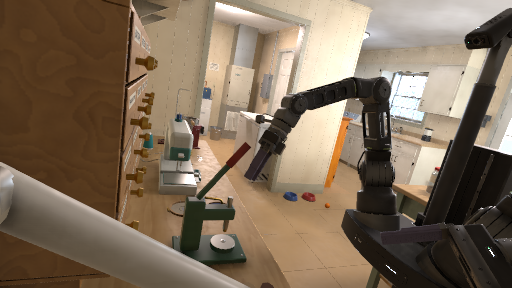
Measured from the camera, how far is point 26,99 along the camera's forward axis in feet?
0.954

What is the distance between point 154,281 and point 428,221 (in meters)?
0.996

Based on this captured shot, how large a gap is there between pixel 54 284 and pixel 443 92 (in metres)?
4.972

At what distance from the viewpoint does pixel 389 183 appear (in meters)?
0.949

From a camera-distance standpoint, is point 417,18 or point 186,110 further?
point 417,18

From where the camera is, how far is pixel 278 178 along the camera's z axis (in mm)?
3422

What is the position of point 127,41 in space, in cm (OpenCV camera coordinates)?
(-15.0, -12.0, 30.7)

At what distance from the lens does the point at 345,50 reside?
3.229 metres

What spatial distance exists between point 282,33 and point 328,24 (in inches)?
93.03

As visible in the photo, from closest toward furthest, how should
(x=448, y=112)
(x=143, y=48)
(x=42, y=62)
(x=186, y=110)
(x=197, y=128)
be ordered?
(x=42, y=62) < (x=143, y=48) < (x=197, y=128) < (x=186, y=110) < (x=448, y=112)

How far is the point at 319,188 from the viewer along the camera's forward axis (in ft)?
12.041

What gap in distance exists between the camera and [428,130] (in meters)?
4.400

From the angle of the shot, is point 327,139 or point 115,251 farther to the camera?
point 327,139

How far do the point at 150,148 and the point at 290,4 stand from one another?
217.4cm

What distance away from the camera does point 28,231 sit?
83mm

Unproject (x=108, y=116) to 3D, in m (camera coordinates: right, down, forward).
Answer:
(-0.181, -0.034, 0.322)

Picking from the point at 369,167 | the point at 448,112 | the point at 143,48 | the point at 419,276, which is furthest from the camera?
the point at 448,112

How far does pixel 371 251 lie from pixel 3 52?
0.958 m

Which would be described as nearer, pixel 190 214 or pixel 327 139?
pixel 190 214

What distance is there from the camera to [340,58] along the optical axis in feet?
10.618

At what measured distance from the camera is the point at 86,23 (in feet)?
0.950

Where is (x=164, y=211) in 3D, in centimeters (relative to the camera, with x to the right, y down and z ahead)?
(-37.1, 27.4, 106.7)

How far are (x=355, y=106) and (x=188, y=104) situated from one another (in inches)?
185.47
